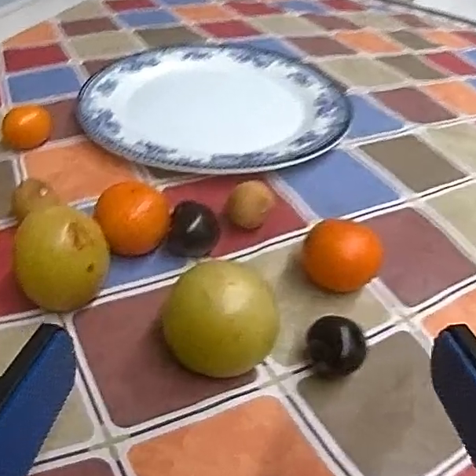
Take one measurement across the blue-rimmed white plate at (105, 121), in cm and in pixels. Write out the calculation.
Real span ≈ 21.3 cm
Edges: (77, 109), (351, 109)
Apparent span = 351 − 77 = 274 px
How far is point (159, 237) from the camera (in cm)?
24.2
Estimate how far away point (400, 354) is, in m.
0.215
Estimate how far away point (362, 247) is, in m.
0.227
